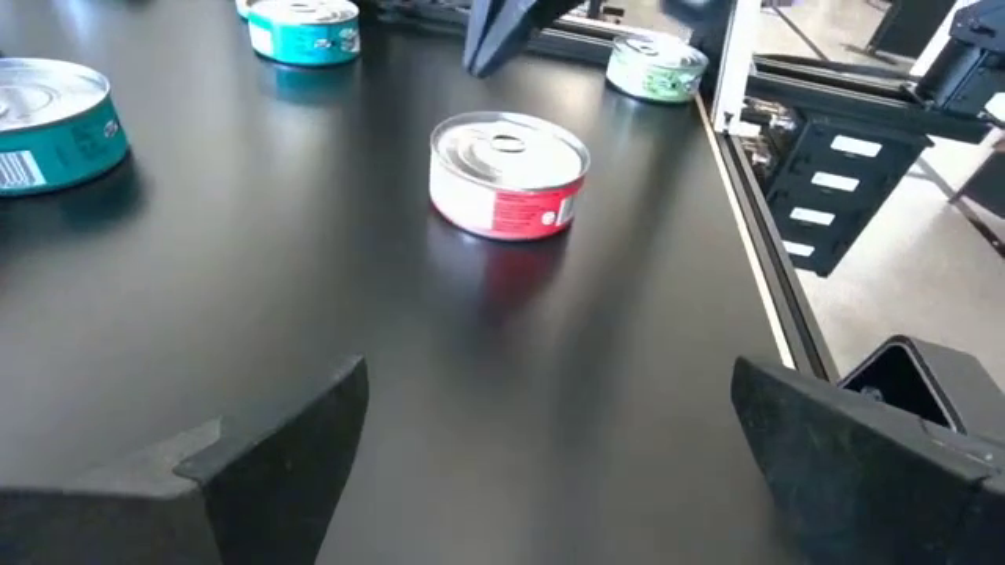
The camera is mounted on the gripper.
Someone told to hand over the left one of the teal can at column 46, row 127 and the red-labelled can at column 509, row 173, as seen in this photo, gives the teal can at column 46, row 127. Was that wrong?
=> no
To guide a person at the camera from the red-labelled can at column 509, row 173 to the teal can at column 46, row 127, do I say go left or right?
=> left
